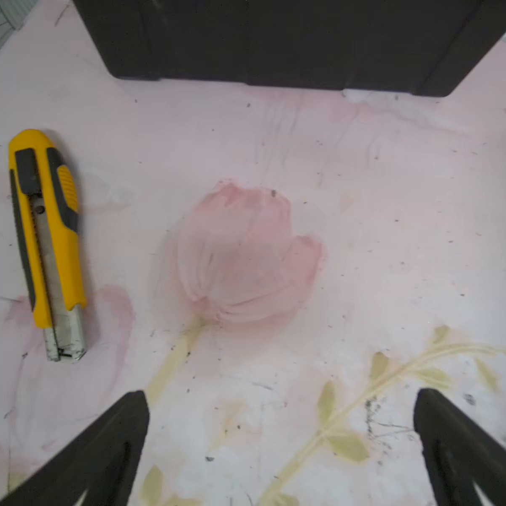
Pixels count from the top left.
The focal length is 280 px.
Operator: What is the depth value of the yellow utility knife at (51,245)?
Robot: 0.187 m
